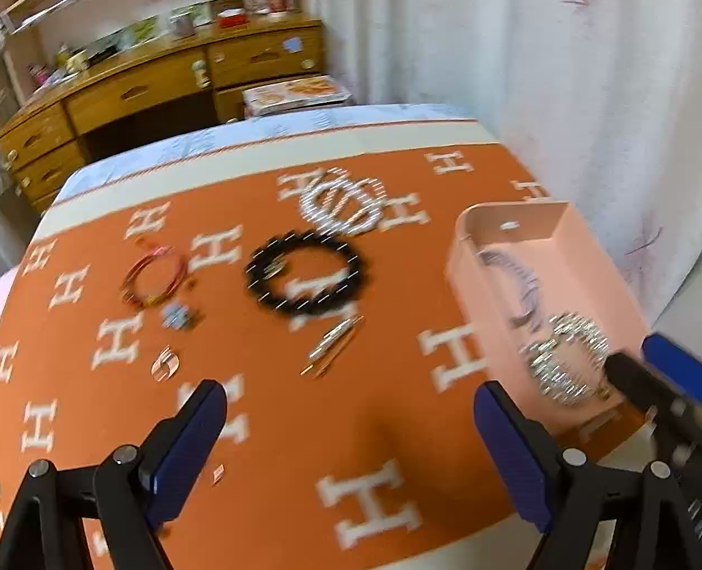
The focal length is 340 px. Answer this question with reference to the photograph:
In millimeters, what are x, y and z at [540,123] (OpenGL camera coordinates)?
(223, 192, -325)

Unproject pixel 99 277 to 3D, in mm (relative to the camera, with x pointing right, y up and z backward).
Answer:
(-247, 9, -269)

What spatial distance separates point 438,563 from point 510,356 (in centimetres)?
13.6

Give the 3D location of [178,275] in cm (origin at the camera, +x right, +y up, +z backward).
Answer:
(-14.8, 0.9, -26.7)

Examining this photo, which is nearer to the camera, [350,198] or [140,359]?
[140,359]

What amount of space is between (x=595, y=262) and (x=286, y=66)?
0.982 meters

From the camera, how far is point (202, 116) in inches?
36.80

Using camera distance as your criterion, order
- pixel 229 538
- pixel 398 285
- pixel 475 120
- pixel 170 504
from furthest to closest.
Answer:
pixel 475 120, pixel 398 285, pixel 229 538, pixel 170 504

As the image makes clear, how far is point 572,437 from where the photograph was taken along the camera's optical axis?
0.601 ft

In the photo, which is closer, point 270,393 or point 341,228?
point 270,393

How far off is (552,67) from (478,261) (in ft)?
0.857

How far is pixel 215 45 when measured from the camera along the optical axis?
0.750 metres

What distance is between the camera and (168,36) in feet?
2.957

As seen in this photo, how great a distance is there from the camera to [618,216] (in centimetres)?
29.2

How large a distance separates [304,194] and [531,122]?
0.287m

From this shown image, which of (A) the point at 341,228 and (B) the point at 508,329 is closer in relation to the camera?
(B) the point at 508,329

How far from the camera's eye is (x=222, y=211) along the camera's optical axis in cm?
32.0

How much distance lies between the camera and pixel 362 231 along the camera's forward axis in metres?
0.297

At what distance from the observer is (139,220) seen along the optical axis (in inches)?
12.52

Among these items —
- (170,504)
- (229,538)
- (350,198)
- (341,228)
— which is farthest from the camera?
(350,198)

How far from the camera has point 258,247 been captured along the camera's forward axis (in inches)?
11.31

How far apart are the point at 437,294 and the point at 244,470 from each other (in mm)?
186

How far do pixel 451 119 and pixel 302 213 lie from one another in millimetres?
297
